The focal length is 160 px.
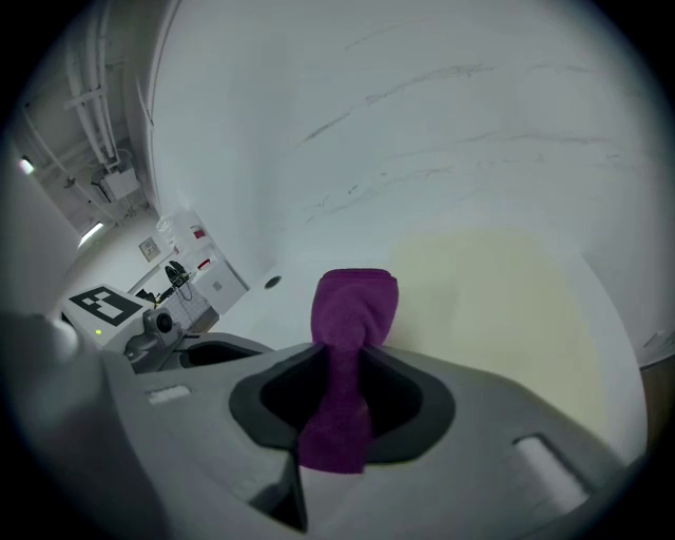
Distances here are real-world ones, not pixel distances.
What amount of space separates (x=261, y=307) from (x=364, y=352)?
1.389 feet

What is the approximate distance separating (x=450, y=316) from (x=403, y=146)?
0.888 ft

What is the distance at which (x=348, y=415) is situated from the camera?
9.3 cm

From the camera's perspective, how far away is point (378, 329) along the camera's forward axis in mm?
117

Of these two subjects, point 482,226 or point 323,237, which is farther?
point 323,237

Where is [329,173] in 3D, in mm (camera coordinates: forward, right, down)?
(306, -19, -198)

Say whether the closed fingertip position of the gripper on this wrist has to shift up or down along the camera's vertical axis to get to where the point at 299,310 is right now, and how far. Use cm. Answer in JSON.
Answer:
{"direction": "down", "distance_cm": 4.7}

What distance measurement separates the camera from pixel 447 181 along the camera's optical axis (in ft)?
0.695

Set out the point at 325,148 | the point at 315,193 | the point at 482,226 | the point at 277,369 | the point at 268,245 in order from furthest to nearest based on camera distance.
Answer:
the point at 268,245
the point at 315,193
the point at 325,148
the point at 482,226
the point at 277,369

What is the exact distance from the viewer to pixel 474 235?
23.6 cm

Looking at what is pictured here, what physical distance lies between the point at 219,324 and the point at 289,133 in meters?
0.593

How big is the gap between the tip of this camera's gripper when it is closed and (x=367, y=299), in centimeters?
4.4

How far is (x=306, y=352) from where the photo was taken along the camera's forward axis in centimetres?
9.2

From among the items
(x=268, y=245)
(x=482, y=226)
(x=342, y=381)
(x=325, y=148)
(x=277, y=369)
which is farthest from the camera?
(x=268, y=245)

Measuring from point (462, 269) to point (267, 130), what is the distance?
508 mm

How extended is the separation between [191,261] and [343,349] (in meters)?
1.382

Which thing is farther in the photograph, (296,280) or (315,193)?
(296,280)

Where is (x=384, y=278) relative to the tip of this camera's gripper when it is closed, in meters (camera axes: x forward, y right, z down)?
(0.024, 0.045, -0.044)

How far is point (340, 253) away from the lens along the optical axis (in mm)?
440

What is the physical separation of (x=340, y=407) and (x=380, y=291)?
0.309 ft

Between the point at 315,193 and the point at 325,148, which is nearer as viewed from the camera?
the point at 325,148

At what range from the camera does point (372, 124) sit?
209 mm

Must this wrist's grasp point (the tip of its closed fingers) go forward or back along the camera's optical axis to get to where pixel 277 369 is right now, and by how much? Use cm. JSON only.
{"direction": "back", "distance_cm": 4.0}

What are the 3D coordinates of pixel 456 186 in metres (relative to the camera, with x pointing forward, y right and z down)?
(0.208, 0.191, -0.133)

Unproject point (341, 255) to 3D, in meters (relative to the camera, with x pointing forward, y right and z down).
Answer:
(0.442, 0.007, -0.034)

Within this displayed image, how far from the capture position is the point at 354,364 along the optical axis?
98 millimetres

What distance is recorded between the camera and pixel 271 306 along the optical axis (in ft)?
1.371
